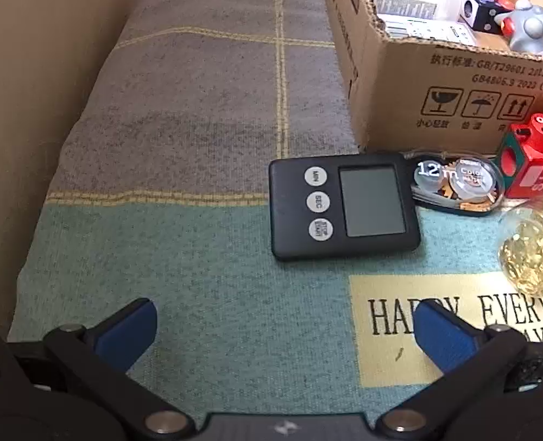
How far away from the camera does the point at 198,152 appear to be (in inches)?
8.69

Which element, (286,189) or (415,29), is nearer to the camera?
(286,189)

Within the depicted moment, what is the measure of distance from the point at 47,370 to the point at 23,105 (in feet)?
0.620

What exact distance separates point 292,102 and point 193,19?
130 mm

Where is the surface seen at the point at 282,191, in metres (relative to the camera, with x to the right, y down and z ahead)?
(0.005, -0.014, 0.192)

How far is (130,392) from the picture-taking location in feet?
0.230

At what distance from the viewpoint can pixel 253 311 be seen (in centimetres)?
17.2

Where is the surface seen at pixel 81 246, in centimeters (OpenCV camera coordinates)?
(-9.4, 1.4, 18.6)

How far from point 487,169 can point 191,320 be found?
0.577 ft

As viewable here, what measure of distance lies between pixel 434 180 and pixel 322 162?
0.205 feet

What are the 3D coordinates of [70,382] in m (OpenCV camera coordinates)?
(-0.046, 0.037, 0.078)

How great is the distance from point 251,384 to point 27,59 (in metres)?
0.225

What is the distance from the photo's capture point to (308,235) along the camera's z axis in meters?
0.181

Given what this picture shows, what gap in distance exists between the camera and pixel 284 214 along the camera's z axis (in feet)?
0.610

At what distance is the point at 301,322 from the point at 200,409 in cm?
5.6

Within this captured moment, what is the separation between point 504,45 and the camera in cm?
28.4

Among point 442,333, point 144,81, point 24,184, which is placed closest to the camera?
point 442,333

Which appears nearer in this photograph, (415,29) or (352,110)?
(352,110)

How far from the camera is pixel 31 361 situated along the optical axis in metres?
0.082

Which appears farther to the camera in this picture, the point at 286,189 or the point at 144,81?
the point at 144,81

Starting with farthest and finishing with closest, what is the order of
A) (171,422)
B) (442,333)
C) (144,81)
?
(144,81), (442,333), (171,422)

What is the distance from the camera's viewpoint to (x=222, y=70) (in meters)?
0.261

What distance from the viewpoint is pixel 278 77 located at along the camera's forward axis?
262mm
